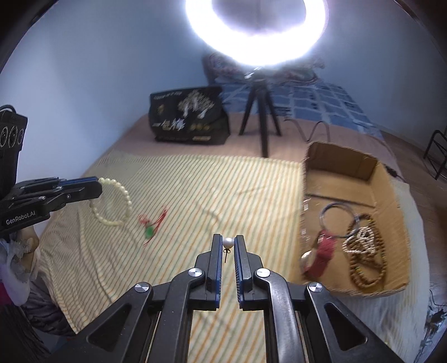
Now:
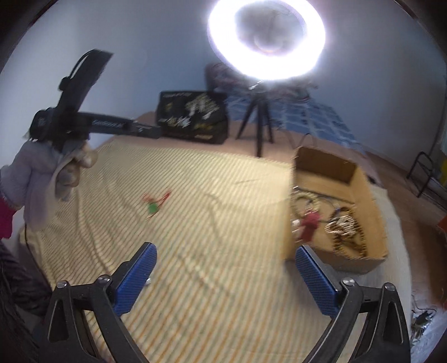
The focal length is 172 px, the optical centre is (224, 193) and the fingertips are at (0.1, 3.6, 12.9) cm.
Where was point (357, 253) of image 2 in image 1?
[377, 274]
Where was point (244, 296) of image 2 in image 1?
[245, 331]
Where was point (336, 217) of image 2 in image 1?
[354, 228]
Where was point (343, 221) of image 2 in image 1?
[363, 235]
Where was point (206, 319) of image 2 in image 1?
[205, 352]
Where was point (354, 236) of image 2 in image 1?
[375, 254]
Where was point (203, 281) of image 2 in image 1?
[202, 314]
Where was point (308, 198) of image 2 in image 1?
[323, 206]
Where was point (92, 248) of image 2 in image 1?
[96, 276]
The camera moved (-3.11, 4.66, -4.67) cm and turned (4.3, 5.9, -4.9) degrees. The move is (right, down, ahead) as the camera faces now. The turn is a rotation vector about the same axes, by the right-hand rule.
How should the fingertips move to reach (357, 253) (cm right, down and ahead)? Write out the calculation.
In image 1: (377, 274)
Lens distortion: too large to triangulate
Depth ≈ 21.8 cm
Right of the camera ≈ 22.9 cm
Down from the camera ≈ 10.3 cm
Offset = (right, down, depth) - fingertips = (22.9, 10.3, 21.8) - (0.1, 3.6, 12.9) = (22.8, 6.7, 8.9) cm
Between the fingers? no
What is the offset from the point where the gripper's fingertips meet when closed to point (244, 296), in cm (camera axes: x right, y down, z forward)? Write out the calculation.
In image 1: (245, 331)
Lens distortion: too large to triangulate
Depth ≈ 19.4 cm
Right of the camera ≈ 2.6 cm
Down from the camera ≈ 13.4 cm
Offset = (right, down, depth) - fingertips = (2.6, 13.4, 19.4) - (0.1, 3.6, 12.9) = (2.5, 9.8, 6.5) cm
Between the fingers? no
